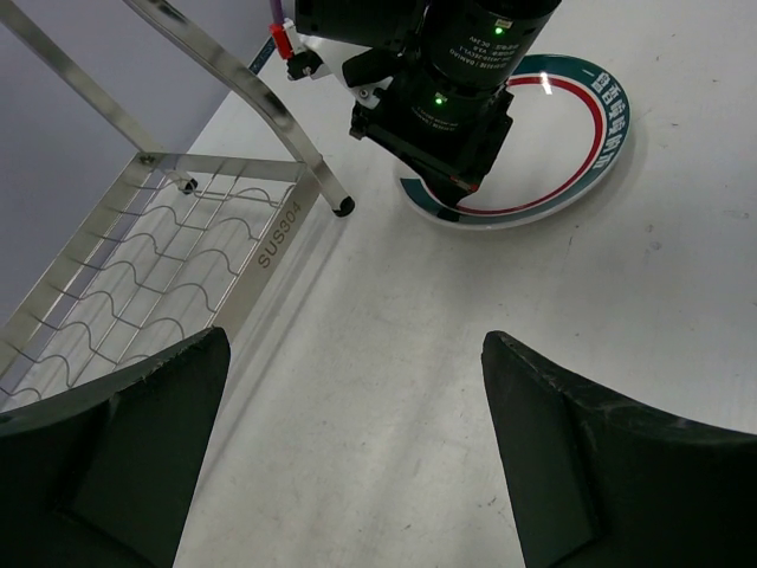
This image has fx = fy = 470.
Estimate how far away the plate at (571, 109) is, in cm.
40.1
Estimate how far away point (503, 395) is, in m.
0.127
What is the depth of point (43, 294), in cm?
50.2
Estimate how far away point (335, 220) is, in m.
0.468
